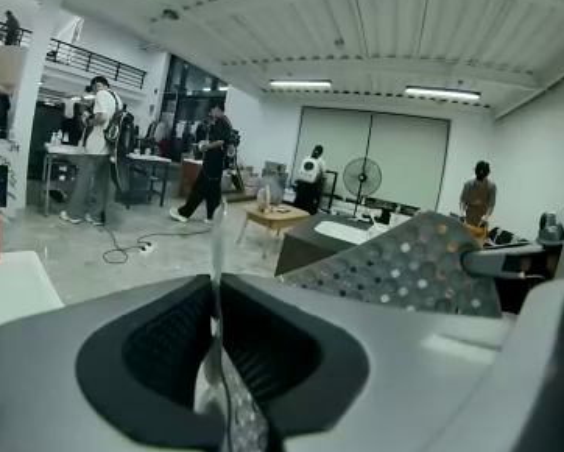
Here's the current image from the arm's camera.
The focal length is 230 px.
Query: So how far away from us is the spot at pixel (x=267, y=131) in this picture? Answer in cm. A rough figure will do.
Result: 485 centimeters
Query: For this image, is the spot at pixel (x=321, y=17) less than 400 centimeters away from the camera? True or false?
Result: true
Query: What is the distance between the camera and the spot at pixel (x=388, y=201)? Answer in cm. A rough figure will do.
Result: 510 centimeters
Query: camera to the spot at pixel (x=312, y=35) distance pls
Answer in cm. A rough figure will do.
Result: 264 centimeters
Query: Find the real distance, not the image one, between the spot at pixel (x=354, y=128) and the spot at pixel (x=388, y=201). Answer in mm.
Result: 1702 millimeters
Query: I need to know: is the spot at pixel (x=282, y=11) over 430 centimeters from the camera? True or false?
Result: false
